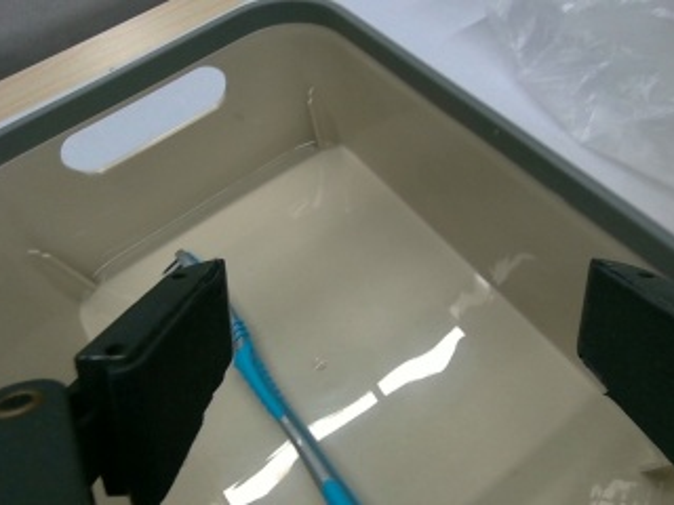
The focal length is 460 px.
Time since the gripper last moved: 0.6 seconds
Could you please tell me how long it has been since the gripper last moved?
0.6 seconds
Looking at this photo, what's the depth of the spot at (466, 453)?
about 181 millimetres
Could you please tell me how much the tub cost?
I'm sorry, but I can't tell the tub's price from a photo.
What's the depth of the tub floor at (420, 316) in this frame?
about 214 millimetres
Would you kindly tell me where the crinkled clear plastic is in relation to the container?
The clear plastic is next to the container, outside its rim.
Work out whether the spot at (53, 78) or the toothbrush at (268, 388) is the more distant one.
the spot at (53, 78)
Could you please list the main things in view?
A tub, a slim blue item, clear plastic and black gripper fingers.
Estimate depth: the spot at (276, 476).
about 191 millimetres
